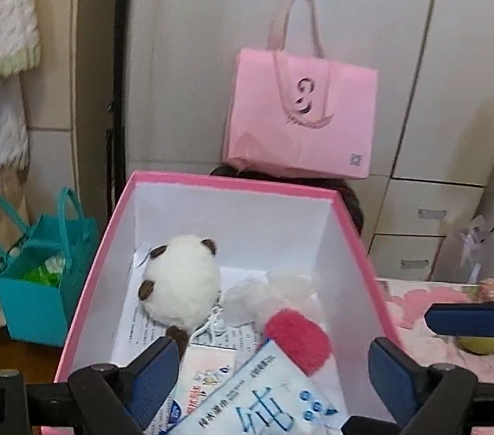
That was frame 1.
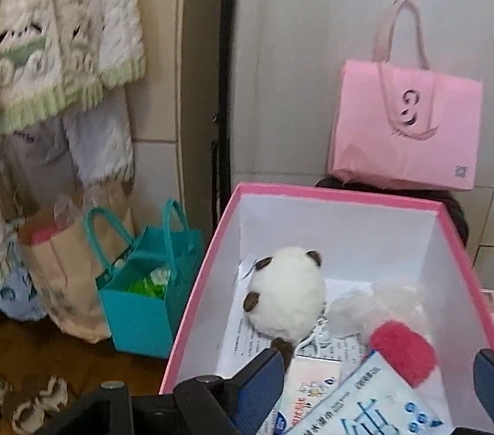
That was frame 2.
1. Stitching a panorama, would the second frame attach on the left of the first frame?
yes
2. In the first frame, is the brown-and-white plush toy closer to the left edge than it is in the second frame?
yes
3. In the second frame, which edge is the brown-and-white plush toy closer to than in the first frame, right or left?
right
